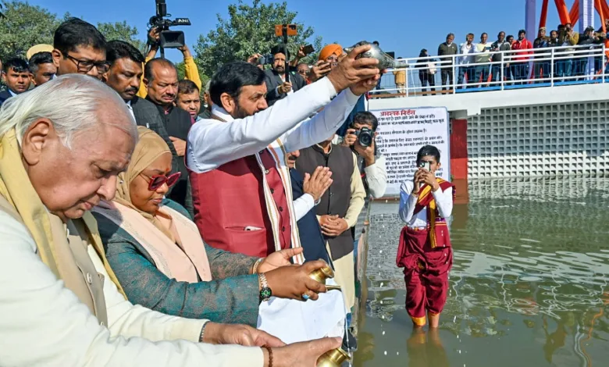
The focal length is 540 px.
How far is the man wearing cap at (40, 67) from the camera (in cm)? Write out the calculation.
Opposite edges: (37, 52), (45, 82)
Physical span ≈ 23.0 cm
Span in pixels = sqrt((45 - 37)^2 + (82 - 52)^2) = 31 px
Distance from the camera = focal length * physical span / span in pixels = 540 * 23.0 / 31 = 400.6 cm
